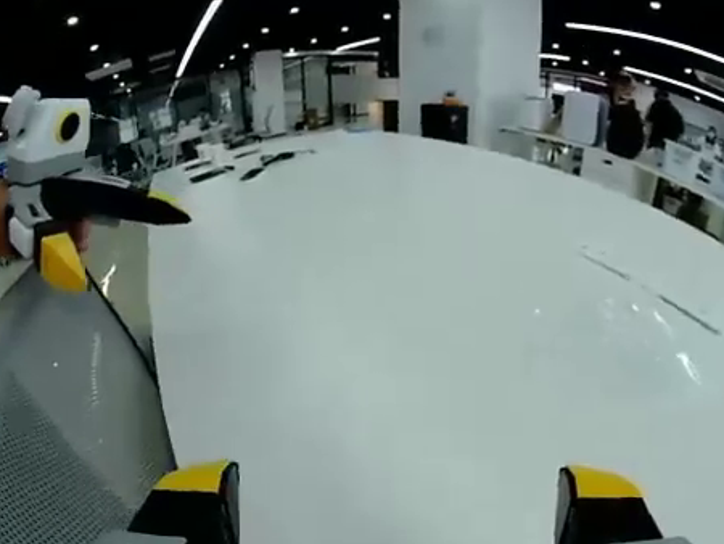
lens-to-surface at (246, 416) distance	24.4 centimetres
closer one (the surface at (600, 171), the surface at (502, 353))	the surface at (502, 353)
the surface at (422, 425) camera distance	23.0 centimetres
